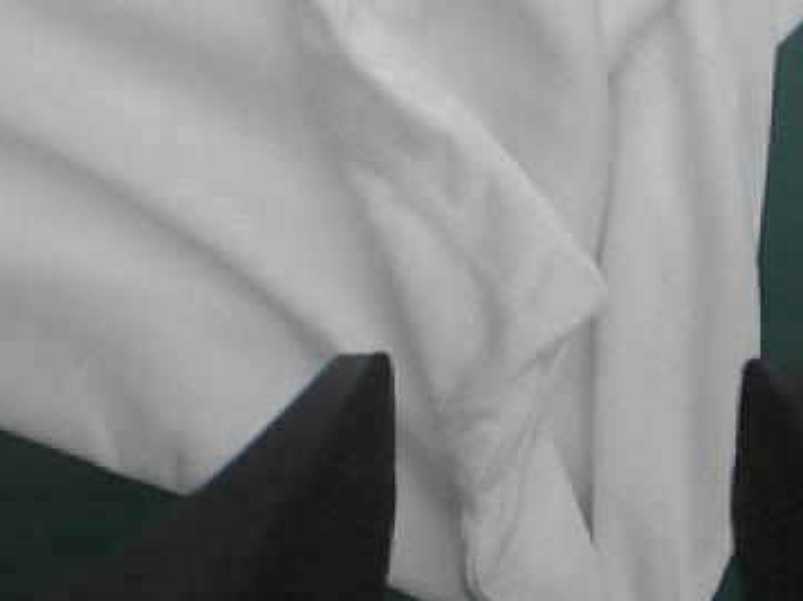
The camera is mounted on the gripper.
How big is the sideways gap from the hand to the T-shirt located at <510, 106>, and which way? (in cm)
left: 1.3 centimetres
If the hand keeps moving straight where it points, how far until the fingertips are level with the T-shirt located at <510, 106>?
Options: 37.4 centimetres | 19.1 centimetres
19.1 centimetres
